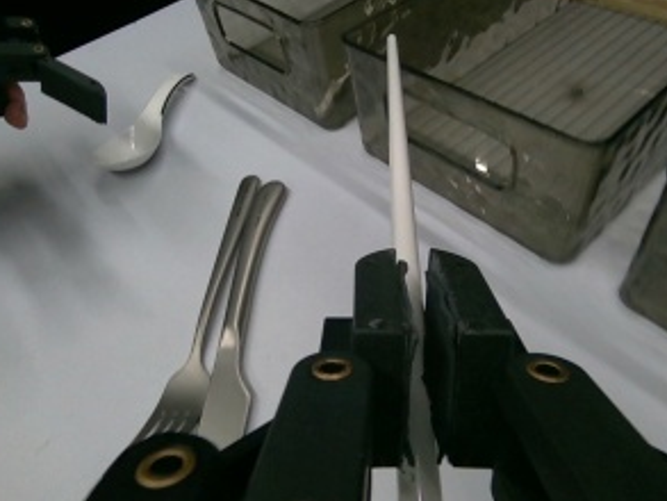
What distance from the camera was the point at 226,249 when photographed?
0.925 feet

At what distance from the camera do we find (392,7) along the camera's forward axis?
0.276 metres

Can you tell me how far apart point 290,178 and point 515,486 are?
0.870 feet

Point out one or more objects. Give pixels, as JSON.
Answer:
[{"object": "white chopstick", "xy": [397, 151]}]

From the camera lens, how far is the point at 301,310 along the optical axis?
0.816 feet

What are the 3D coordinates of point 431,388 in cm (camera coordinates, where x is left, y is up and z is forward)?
(-1.7, -2.4, 8.6)

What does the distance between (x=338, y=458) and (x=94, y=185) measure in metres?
0.347

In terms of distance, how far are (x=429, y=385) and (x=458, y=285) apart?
1.9 centimetres

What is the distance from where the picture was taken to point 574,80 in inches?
12.70

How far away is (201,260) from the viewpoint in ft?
0.936

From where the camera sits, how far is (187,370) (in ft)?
0.786

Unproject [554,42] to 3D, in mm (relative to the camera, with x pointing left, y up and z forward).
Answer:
(-164, 155, 357)

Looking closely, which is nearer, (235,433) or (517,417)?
(517,417)

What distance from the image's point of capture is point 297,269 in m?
0.266

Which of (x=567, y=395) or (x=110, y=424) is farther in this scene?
(x=110, y=424)

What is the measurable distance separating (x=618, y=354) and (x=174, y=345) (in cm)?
20.7

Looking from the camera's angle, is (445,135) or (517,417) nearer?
(517,417)

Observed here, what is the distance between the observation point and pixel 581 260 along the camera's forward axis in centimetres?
23.8
